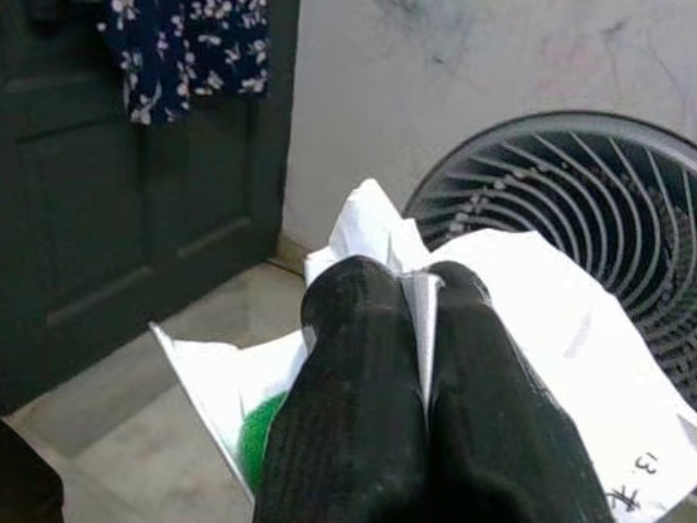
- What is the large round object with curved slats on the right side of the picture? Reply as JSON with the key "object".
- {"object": "basket"}
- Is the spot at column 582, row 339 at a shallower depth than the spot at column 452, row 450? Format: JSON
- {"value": false}
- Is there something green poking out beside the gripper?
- Yes, a bit of something green shows just left of the gripper.
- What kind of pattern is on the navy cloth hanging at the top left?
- White floral print
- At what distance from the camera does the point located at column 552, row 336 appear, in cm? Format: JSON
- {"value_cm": 11.6}
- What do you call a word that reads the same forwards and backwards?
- A palindrome
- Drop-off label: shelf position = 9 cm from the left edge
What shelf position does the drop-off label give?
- 9 cm from the left edge
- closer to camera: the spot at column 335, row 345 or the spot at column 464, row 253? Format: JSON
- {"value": "spot at column 335, row 345"}
